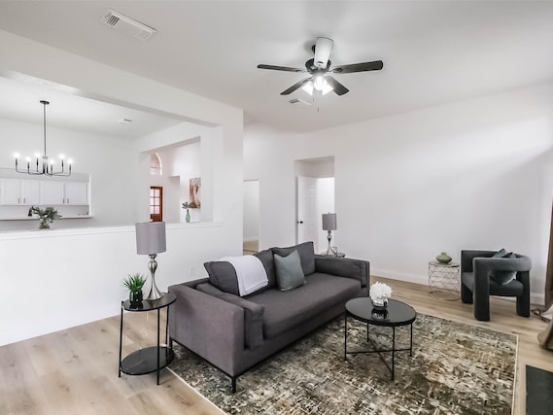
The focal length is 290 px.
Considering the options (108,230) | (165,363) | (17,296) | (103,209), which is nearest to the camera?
(165,363)

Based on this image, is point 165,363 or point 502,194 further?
point 502,194

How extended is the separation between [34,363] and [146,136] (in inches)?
212

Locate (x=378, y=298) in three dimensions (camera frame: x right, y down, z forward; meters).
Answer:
(0.91, 0.81, 2.50)

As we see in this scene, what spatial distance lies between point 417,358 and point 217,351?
5.72ft

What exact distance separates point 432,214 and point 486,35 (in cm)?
277

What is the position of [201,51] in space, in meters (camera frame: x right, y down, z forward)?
(-0.79, -1.67, 3.09)

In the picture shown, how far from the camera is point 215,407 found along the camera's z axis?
1.97 meters

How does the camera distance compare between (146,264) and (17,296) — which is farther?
(146,264)

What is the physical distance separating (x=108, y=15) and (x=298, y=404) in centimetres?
345

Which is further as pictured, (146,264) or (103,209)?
(103,209)

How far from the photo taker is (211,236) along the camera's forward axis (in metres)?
4.70

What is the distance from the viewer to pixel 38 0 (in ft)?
7.87

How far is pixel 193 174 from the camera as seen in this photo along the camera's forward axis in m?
8.87

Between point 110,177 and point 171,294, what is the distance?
18.4 ft

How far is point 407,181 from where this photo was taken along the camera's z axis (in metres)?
4.99

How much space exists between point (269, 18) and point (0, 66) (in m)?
2.60

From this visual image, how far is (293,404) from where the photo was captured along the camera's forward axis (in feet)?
6.44

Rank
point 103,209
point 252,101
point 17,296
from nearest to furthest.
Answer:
point 17,296 → point 252,101 → point 103,209

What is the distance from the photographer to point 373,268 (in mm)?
5422

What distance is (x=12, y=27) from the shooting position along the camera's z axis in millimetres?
2780

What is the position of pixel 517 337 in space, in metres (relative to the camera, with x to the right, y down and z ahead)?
(2.48, 1.33, 2.83)

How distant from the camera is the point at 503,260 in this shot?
10.6 feet
